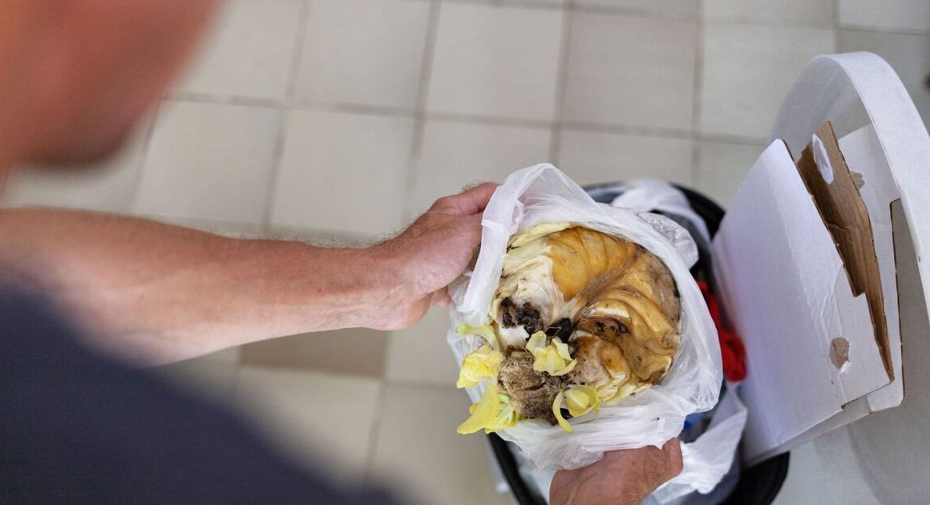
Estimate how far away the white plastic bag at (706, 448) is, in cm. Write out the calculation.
Endpoints: (734, 385), (657, 504)
Actual size ≈ 14.9 cm
Apparent size = √((734 - 657)² + (504 - 385)²) = 142 px
Focal length ≈ 610 px
Depth = focal length · actual size / apparent size = 610 · 14.9 / 142 = 64.0 cm
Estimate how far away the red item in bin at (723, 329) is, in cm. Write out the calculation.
Endpoints: (707, 282), (737, 382)
Actual size ≈ 11.5 cm
Apparent size = √((737 - 707)² + (382 - 282)²) = 104 px
Depth = focal length · actual size / apparent size = 610 · 11.5 / 104 = 67.5 cm
